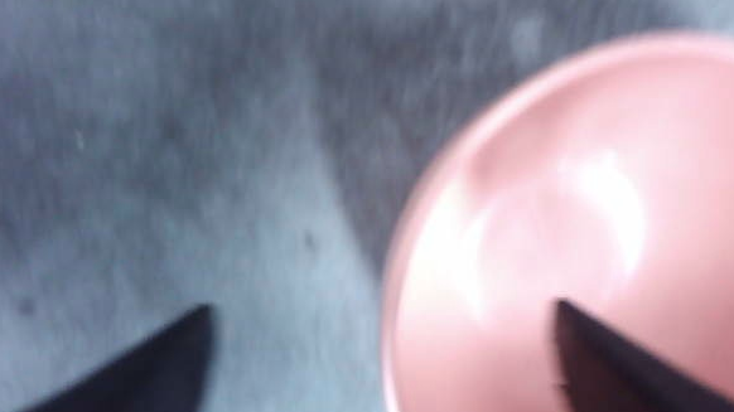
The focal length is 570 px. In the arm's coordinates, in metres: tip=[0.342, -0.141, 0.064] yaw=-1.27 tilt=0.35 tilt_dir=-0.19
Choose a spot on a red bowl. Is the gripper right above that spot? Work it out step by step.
Red bowl: at (616, 185)
Spot straight below the gripper: (389, 317)
Gap right in the picture: about 0.072 m
Gap up in the picture: about 0.025 m
Picture right, in the arm's axes = (cos(yaw), sin(yaw)) = (cos(-1.27), sin(-1.27)) = (0.296, -0.955)
Picture up, in the arm's axes = (-sin(yaw), cos(yaw)) = (0.955, 0.296)
Move = gap right * picture right + gap up * picture up = 0.072 * (0.296, -0.955) + 0.025 * (0.955, 0.296) = (0.045, -0.061) m
New position = tip + move = (0.342, -0.141) + (0.045, -0.061) = (0.387, -0.202) m
Distance to move = sqrt(0.045^2 + (-0.061)^2) = 0.076 m
Lined up (within 0.02 m)? 0.076 >= 0.02, so no
